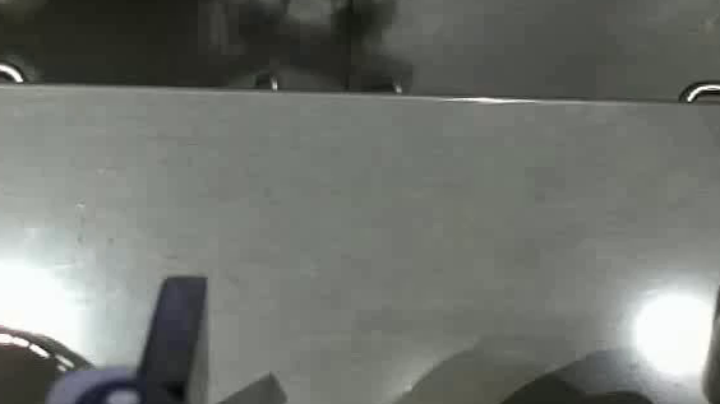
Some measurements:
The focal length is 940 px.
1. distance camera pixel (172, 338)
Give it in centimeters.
Estimated at 13 cm.
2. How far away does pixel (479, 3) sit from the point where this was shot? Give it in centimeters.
Approximately 143 cm.
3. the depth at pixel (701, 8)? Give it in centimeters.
About 151 cm.
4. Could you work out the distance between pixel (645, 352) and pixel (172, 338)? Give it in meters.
Best guess: 0.44 m.
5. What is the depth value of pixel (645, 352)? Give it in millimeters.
Approximately 522 mm.
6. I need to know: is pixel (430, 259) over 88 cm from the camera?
No
